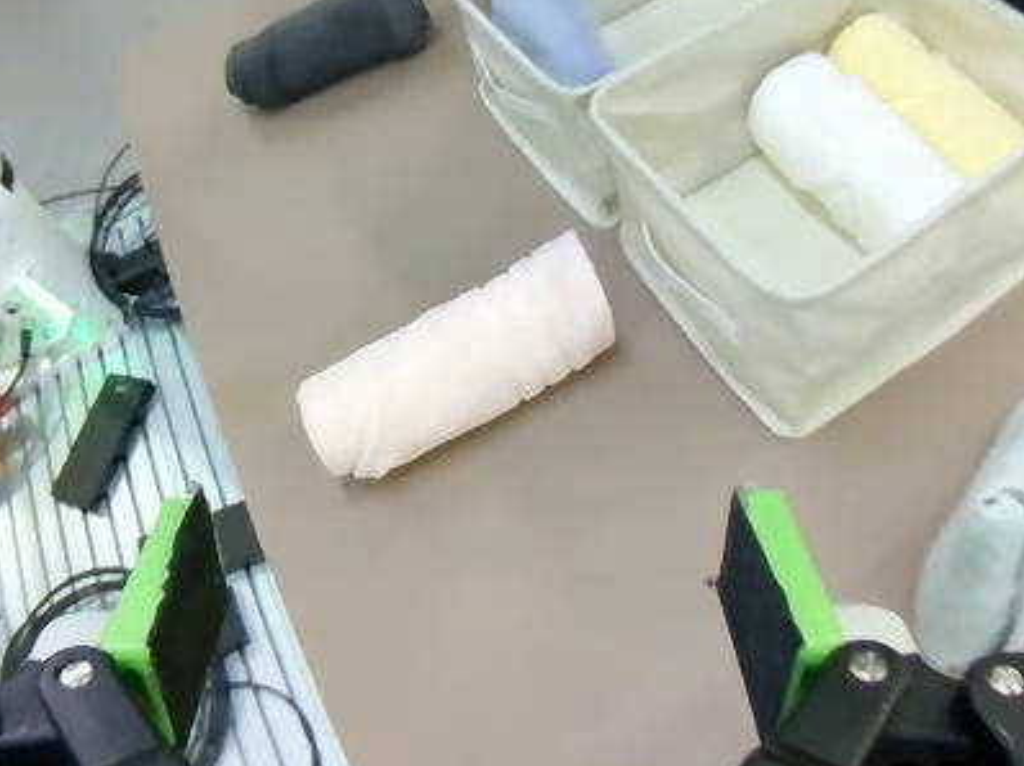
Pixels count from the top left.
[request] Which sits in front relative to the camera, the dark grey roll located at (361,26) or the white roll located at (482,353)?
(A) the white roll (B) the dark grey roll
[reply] (A) the white roll
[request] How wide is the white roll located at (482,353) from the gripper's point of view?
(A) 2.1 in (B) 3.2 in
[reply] (B) 3.2 in
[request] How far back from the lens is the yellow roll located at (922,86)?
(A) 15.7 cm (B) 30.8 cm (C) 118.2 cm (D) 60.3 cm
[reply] (D) 60.3 cm
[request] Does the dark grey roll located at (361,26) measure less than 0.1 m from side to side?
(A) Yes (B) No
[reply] (A) Yes
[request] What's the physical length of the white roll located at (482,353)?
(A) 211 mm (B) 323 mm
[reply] (A) 211 mm
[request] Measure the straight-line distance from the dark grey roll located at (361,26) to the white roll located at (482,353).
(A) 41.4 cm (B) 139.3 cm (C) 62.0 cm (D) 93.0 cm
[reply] (A) 41.4 cm
